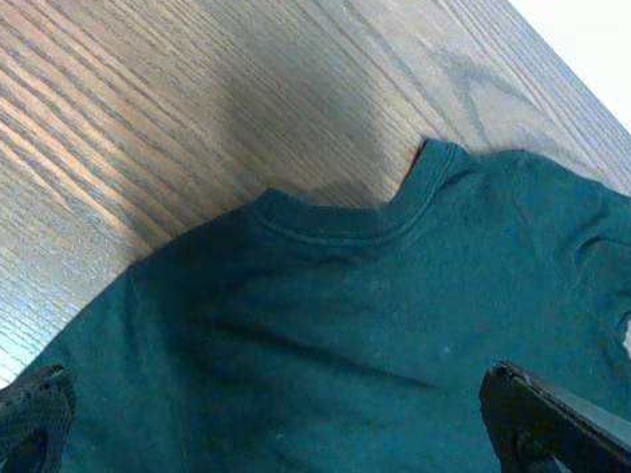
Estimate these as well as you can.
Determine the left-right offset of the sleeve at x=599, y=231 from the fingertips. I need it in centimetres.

27 right

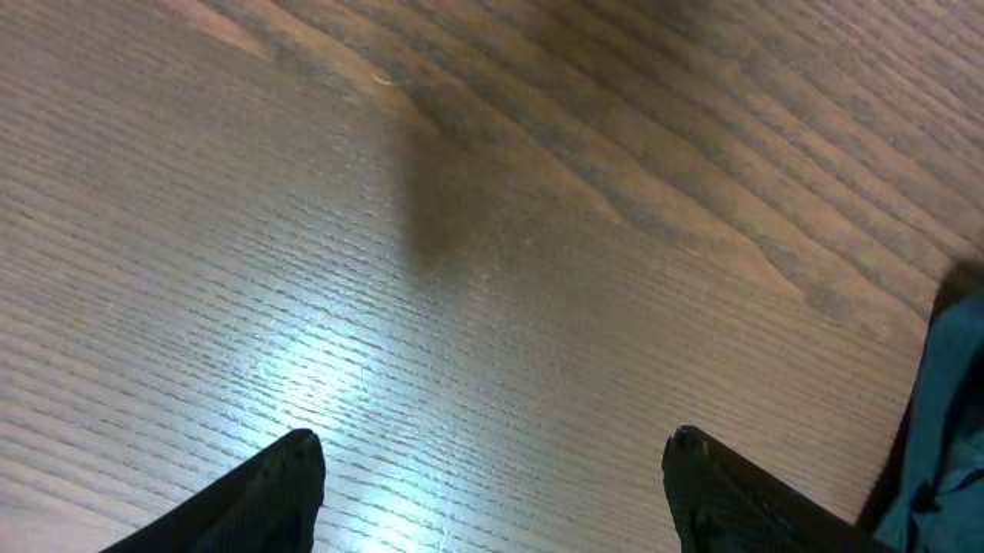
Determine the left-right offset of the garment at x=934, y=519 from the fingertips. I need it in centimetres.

20 right

